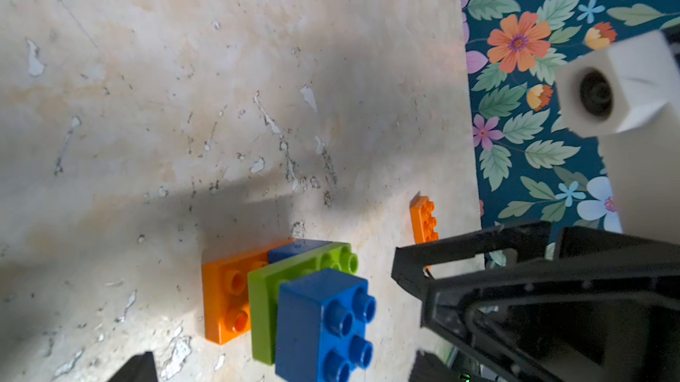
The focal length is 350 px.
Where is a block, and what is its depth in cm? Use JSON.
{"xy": [325, 302], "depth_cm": 11.7}
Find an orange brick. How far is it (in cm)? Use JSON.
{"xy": [225, 274], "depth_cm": 15.0}
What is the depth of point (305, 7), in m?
0.224
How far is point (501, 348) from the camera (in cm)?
12.1
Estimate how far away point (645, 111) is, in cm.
11.5
